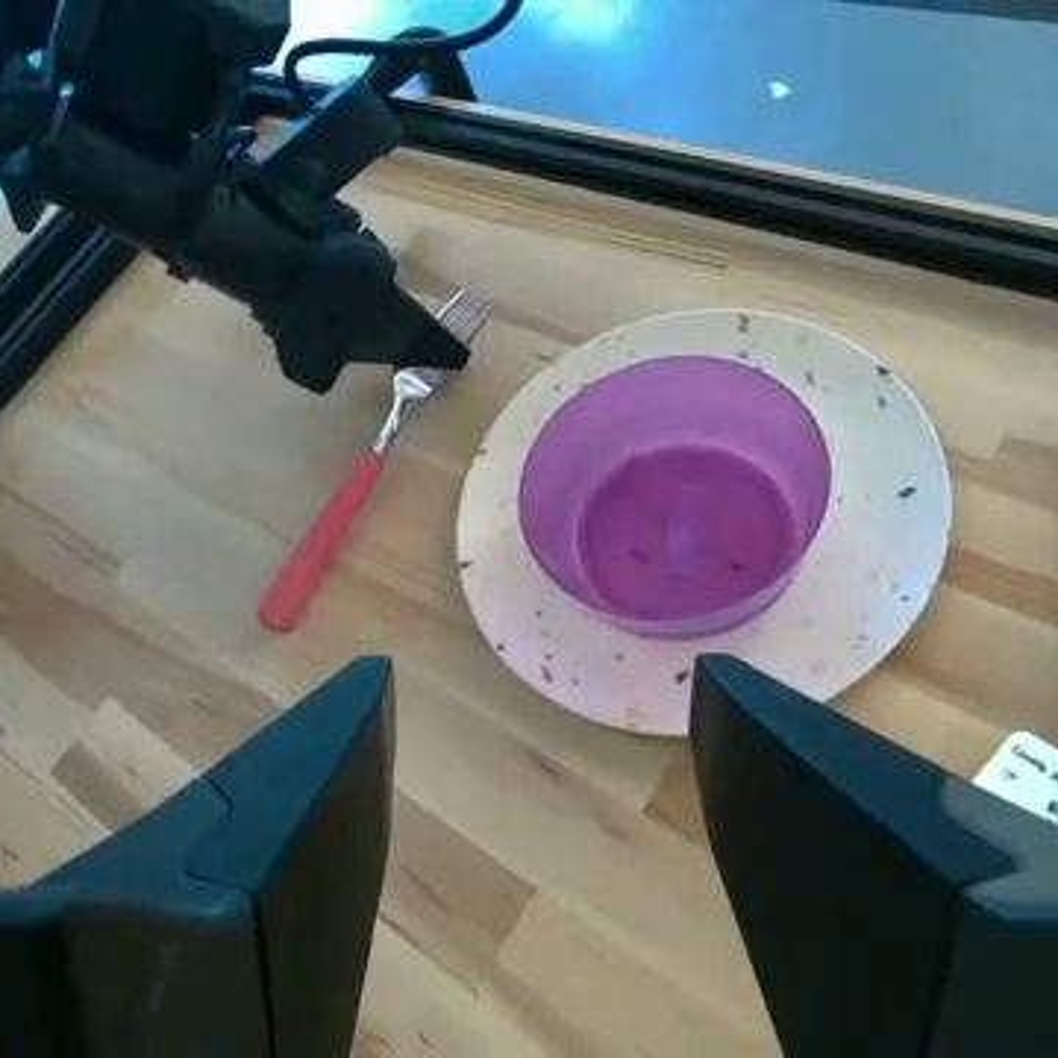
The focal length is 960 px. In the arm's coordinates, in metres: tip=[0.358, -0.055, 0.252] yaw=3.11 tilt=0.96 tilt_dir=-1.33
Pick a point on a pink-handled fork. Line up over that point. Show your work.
Pink-handled fork: pixel (333, 536)
Spot straight below the gripper: (771, 976)
Offset right in the image ≈ -0.180 m
Offset up in the image ≈ 0.211 m
Image right, in the arm's axes = (cos(yaw), sin(yaw)) = (cos(3.11), sin(3.11)) = (-1.000, 0.032)
Image up, in the arm's axes = (-sin(yaw), cos(yaw)) = (-0.032, -1.000)
Move = offset right * image right + offset up * image up = -0.180 * (-1.000, 0.032) + 0.211 * (-0.032, -1.000) = (0.173, -0.217) m
Goal = tip + move = (0.358, -0.055) + (0.173, -0.217) = (0.531, -0.272) m
Length of the move = sqrt(0.173^2 + (-0.217)^2) = 0.278 m
Lined up before moving (within 0.02 m)? 0.278 >= 0.02, so no
